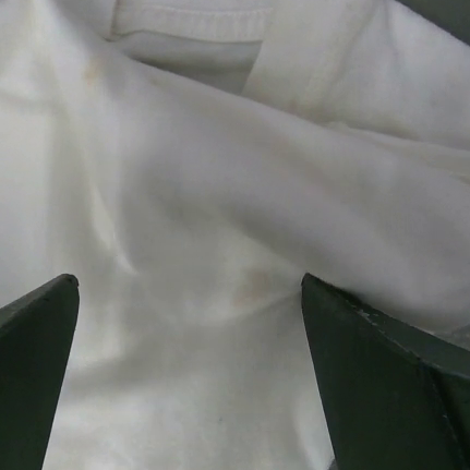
Q1. fingertips to the collar @ [190, 20], forward component along the tool axis only? Use a full sentence.
A1. Depth-wise, along the approach, the collar @ [190, 20] lies in front of the fingers by 66mm.

Q2. my fingertips and the fabric @ [179, 178]: how far apart? Tell me briefly.
A2. Distance from the fingertips to the fabric @ [179, 178]: 37mm.

